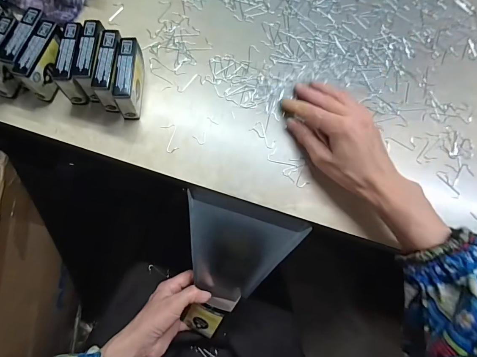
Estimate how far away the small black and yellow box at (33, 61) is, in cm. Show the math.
Edges: (44, 20), (40, 99)
Physical size ≈ 9.4 cm
Size in the image = √((44 − 40)² + (99 − 20)²) = 79 px
Focal length ≈ 300 px
Distance = focal length × physical size ÷ size in the image = 300 × 9.4 ÷ 79 = 35.7 cm
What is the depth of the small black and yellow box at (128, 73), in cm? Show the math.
Edges: (134, 37), (125, 119)
Physical size ≈ 9.5 cm
Size in the image = √((134 − 125)² + (119 − 37)²) = 82 px
Distance = focal length × physical size ÷ size in the image = 300 × 9.5 ÷ 82 = 34.8 cm
